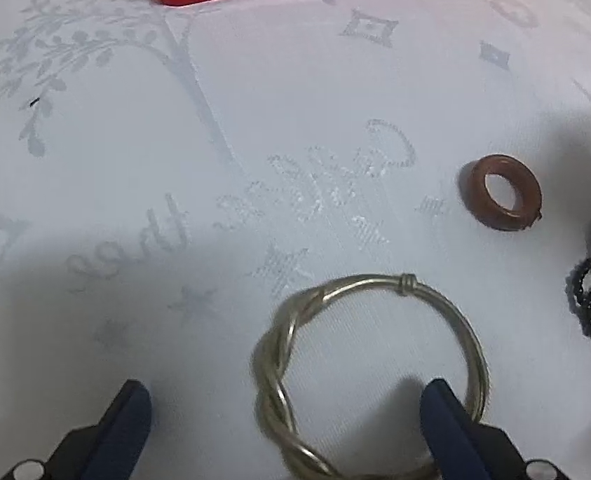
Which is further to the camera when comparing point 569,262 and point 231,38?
point 231,38

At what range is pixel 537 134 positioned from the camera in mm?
163

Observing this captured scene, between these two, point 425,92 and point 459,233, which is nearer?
point 459,233

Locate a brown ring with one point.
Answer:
(500, 193)

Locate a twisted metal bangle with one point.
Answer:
(366,379)

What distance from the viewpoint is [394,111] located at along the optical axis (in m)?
0.16

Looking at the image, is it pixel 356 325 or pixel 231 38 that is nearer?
pixel 356 325

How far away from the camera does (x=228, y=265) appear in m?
0.13

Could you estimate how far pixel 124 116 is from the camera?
161 mm

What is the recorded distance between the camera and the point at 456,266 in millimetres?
134

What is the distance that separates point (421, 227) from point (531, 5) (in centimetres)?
20.0

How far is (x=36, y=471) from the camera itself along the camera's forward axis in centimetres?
6.4

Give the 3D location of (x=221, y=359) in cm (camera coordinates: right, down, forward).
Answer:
(-2.2, 3.4, 12.0)

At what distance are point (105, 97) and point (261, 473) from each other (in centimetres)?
15.8

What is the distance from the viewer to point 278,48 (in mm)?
179

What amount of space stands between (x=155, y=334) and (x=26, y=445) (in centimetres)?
5.8

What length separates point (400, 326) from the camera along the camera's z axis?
12.5cm

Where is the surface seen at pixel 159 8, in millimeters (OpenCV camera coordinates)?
(-70, -124, 196)

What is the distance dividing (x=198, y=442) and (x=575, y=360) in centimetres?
12.5
